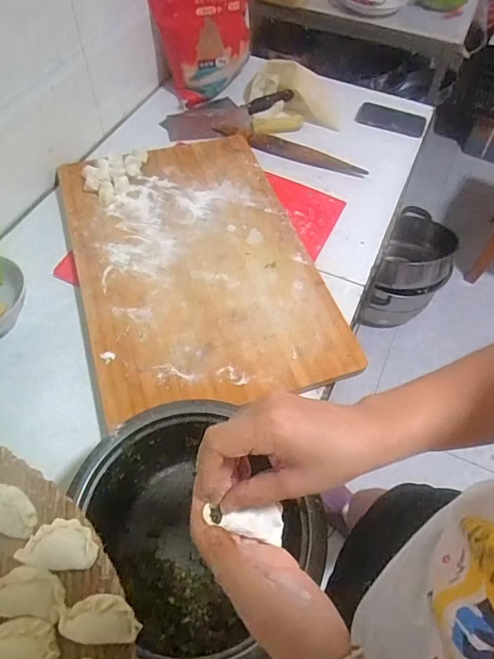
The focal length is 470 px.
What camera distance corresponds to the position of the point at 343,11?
1333 millimetres

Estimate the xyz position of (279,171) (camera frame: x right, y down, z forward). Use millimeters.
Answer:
(66, -322, 955)

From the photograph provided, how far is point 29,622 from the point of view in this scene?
0.351 meters

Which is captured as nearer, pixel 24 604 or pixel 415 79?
pixel 24 604

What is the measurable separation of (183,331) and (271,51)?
1201mm

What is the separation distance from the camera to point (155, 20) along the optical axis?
3.309ft

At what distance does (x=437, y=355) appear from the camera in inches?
63.30

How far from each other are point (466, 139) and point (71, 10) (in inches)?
76.17

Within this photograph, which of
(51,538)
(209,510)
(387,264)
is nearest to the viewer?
(209,510)

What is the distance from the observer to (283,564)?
0.334m

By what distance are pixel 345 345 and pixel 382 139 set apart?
58.5 centimetres

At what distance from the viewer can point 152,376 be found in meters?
0.653

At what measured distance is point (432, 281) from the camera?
4.685ft

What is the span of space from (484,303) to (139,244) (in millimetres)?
1366

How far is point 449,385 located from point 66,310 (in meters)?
0.584

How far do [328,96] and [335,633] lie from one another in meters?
1.094

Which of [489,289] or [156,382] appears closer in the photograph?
[156,382]

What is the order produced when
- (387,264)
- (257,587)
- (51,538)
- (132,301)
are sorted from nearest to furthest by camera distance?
1. (257,587)
2. (51,538)
3. (132,301)
4. (387,264)

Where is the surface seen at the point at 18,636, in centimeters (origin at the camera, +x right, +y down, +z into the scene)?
(-16.4, 22.0, 34.2)

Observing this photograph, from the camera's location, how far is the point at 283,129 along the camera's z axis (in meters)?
1.039

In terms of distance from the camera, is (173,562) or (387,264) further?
(387,264)

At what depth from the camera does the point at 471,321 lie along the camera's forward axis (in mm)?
1643

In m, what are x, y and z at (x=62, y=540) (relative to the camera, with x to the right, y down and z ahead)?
(-0.147, 0.168, 0.378)
